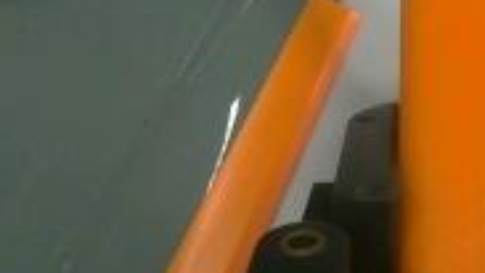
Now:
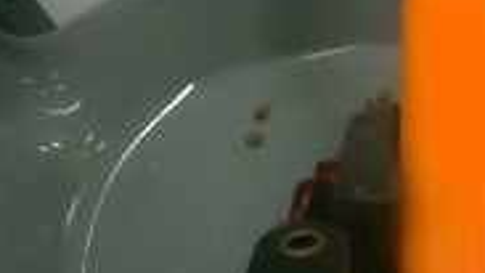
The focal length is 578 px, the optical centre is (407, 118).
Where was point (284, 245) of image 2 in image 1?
on the gripper
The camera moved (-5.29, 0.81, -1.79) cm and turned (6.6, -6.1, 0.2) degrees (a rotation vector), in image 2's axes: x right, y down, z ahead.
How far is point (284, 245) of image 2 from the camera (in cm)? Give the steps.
Same point in image 1: it moves with the camera, so can't triangulate
Estimated depth: about 7.1 cm
